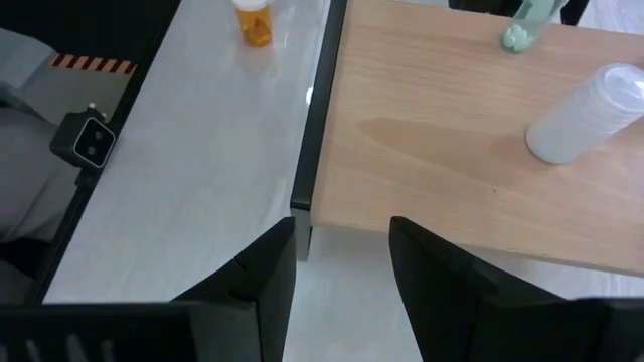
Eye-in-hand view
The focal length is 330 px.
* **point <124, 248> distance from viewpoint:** 0.331 meters
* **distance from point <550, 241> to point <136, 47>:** 1.813 meters
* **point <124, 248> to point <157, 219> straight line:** 0.042 meters
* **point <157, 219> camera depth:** 0.343 meters
